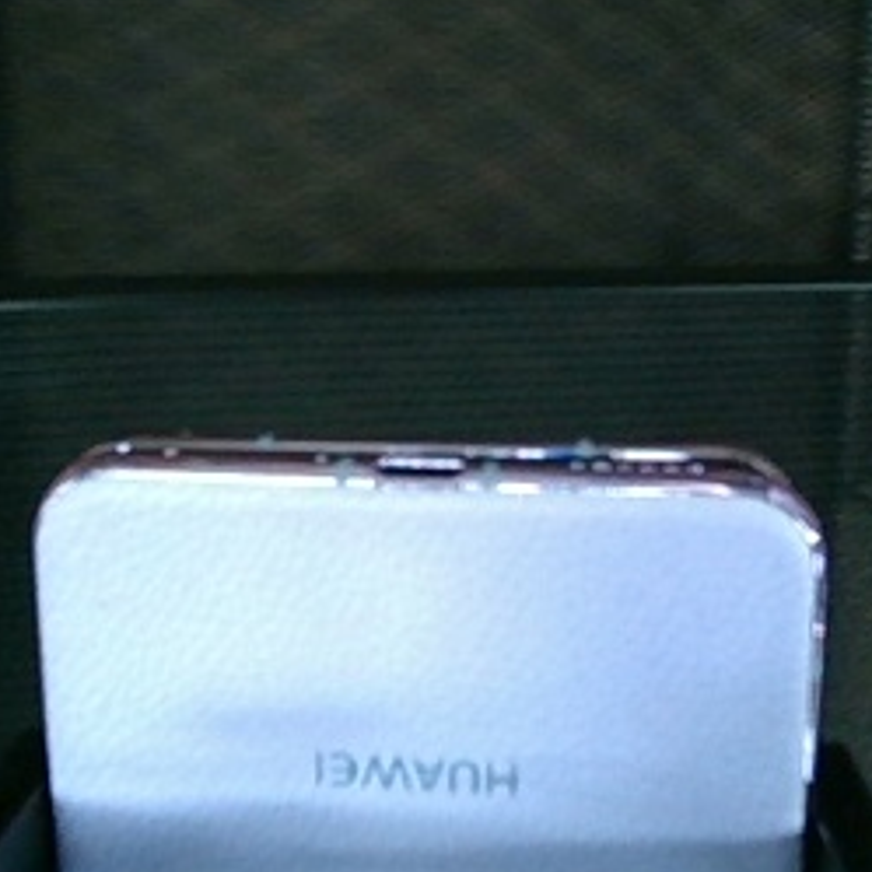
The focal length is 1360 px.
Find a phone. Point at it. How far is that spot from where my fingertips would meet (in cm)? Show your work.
Where the fingertips would meet: at (448, 786), depth ≈ 16.4 cm
Phone: at (432, 733), depth ≈ 12.9 cm
Forward = object depth - fingertip depth = 12.9 - 16.4 = -3.5 cm
Right of the fingertips ≈ 0.1 cm
Down from the fingertips ≈ -1.8 cm
Total distance = sqrt(forward^2 + right^2 + down^2) = sqrt((-3.5)^2 + 0.1^2 + (-1.8)^2) = 3.9 cm
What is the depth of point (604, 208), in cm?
38.6
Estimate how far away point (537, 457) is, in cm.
13.2
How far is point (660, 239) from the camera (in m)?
0.392
